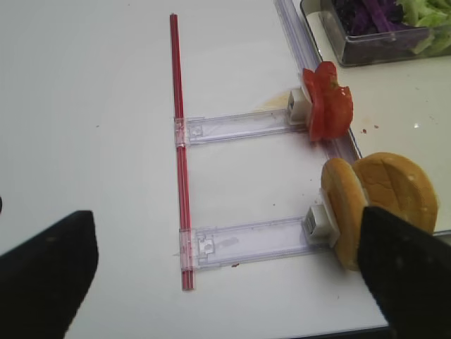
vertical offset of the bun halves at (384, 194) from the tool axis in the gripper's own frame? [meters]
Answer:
0.062 down
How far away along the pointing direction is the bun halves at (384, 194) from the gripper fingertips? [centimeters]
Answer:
14.3
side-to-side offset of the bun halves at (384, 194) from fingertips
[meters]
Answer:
0.127 to the right
